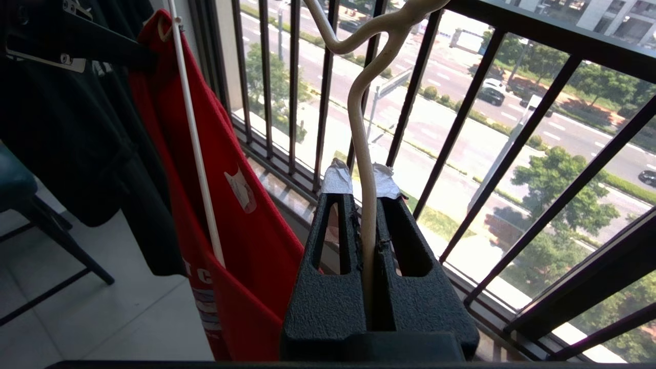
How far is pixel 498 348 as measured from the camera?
100.1 cm

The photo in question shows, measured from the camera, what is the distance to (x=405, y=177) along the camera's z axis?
1017 mm

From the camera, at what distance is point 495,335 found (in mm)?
1006
